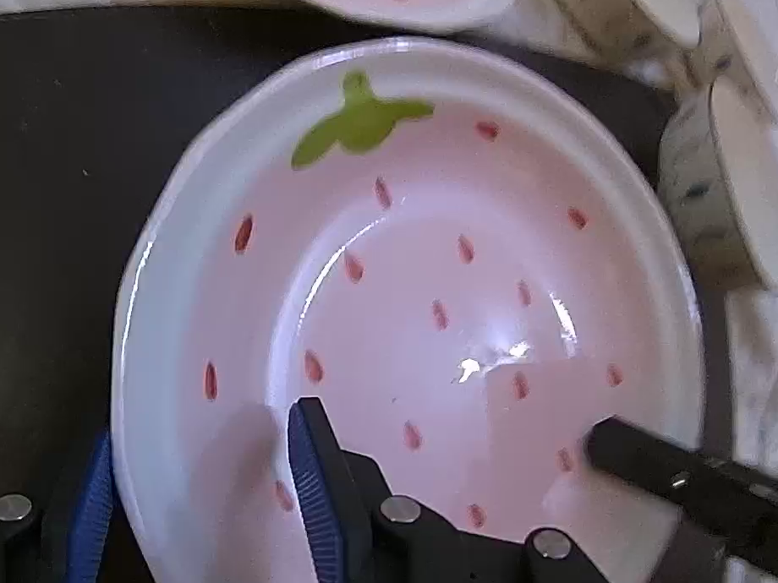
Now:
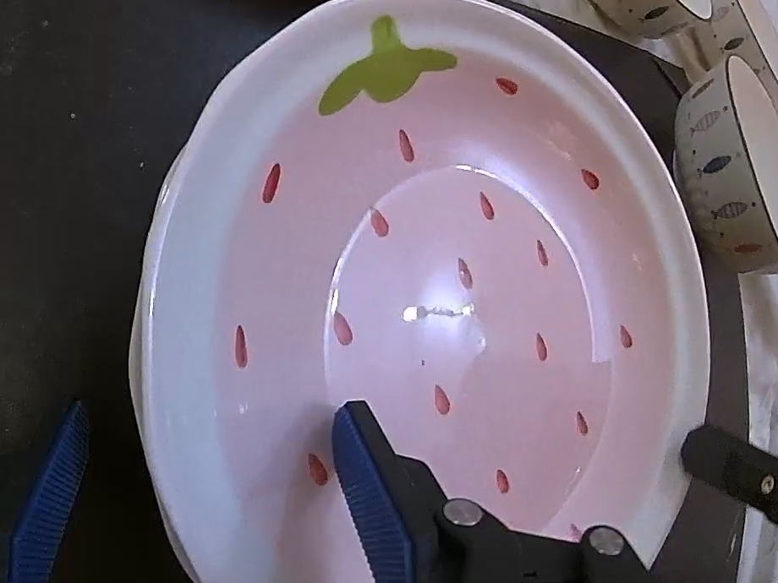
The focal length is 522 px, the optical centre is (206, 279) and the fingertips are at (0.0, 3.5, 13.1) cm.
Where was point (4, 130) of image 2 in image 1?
[22, 186]
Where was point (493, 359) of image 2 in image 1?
[468, 397]
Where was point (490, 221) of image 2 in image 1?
[468, 263]
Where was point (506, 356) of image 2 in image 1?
[482, 394]
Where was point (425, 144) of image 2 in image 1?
[402, 190]
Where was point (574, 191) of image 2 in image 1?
[559, 230]
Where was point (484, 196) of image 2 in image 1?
[464, 238]
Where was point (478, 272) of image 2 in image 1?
[454, 313]
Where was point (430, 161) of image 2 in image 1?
[407, 207]
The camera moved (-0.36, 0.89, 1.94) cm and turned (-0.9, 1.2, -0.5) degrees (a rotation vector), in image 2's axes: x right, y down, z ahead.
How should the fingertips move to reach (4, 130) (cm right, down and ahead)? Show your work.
In image 1: (22, 186)
Lens distortion: too large to triangulate
Depth by eye ≈ 13.6 cm
Right of the camera ≈ -5.7 cm
Down from the camera ≈ -4.2 cm
Offset = (right, down, depth) − fingertips = (-5.7, -4.2, 13.6) − (0.0, 3.5, 13.1) = (-5.7, -7.7, 0.5) cm
Would closing now pinch that exact spot? no
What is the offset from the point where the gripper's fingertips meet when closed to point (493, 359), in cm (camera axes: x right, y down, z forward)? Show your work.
In image 1: (468, 397)
Lens distortion: too large to triangulate
Depth by eye ≈ 13.6 cm
Right of the camera ≈ 8.5 cm
Down from the camera ≈ 2.4 cm
Offset = (right, down, depth) − fingertips = (8.5, 2.4, 13.6) − (0.0, 3.5, 13.1) = (8.5, -1.1, 0.5) cm
Would closing now pinch that exact spot? no
